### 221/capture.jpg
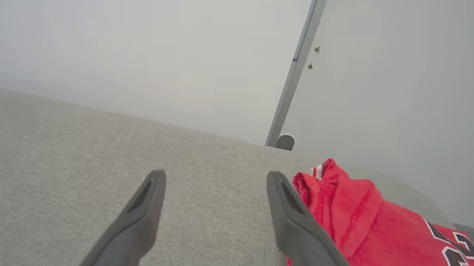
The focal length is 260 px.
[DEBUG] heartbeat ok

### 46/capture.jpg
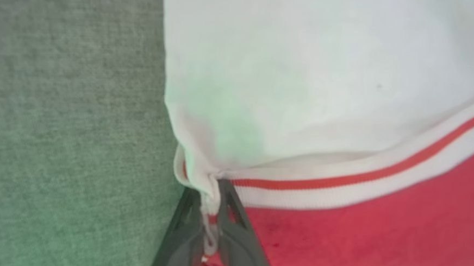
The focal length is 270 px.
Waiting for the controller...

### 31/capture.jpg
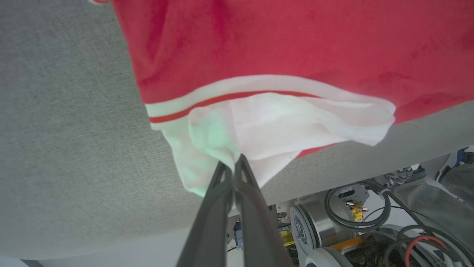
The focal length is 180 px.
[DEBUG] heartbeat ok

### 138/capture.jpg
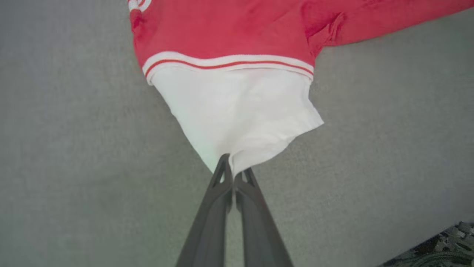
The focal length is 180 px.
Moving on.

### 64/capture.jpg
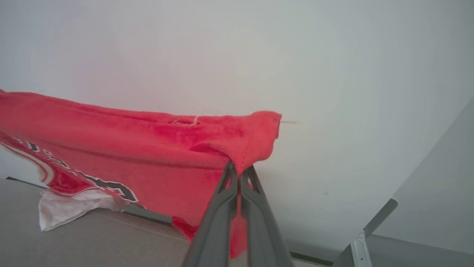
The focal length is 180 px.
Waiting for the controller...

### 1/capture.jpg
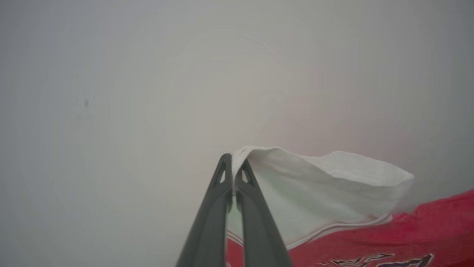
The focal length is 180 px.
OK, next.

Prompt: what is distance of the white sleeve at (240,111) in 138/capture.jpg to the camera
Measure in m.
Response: 0.154

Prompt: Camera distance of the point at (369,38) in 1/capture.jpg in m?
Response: 0.293

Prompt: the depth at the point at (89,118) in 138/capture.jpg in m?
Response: 0.174

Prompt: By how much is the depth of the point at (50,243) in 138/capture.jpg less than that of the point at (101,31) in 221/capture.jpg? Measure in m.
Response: 0.380

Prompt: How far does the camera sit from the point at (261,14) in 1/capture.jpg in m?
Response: 0.304

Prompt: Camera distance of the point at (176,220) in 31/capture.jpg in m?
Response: 0.217

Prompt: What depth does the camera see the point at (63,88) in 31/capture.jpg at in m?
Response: 0.119

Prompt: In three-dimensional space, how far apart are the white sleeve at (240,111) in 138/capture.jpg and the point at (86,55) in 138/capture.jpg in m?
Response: 0.184

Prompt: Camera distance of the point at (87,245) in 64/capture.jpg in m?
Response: 0.200

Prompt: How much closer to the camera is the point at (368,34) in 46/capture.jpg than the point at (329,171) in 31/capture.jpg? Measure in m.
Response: 0.132

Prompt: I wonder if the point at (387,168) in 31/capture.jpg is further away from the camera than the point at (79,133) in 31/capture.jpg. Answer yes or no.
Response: yes

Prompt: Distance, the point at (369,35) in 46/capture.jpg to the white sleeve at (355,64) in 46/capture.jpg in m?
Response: 0.010

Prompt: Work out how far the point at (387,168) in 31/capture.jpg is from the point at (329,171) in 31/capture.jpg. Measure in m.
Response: 0.108

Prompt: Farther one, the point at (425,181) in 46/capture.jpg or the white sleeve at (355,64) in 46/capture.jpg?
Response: point at (425,181) in 46/capture.jpg

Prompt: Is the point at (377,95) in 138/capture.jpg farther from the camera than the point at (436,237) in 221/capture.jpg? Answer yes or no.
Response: no

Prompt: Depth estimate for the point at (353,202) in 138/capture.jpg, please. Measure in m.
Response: 0.186

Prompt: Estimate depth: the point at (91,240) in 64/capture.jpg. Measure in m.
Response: 0.205

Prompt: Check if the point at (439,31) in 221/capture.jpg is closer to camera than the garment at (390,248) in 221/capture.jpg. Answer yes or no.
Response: no

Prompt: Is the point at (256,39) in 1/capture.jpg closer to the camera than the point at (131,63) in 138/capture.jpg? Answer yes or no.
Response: no

